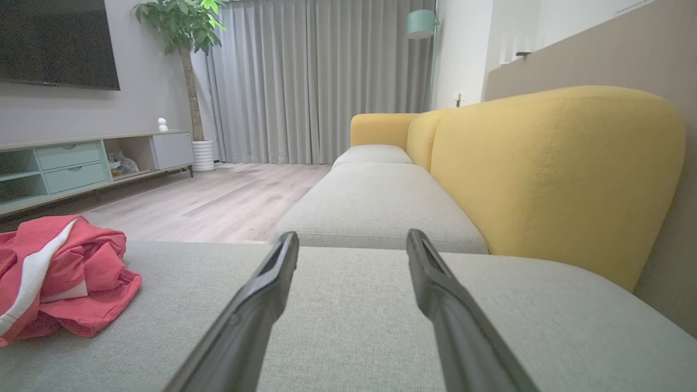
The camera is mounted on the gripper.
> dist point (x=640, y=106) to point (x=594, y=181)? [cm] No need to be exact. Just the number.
16
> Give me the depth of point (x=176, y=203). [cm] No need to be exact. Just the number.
202
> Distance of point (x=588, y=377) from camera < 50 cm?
Yes.
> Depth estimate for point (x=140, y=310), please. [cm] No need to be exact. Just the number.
31
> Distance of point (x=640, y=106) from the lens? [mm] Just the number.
473
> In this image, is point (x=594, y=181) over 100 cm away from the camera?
No.
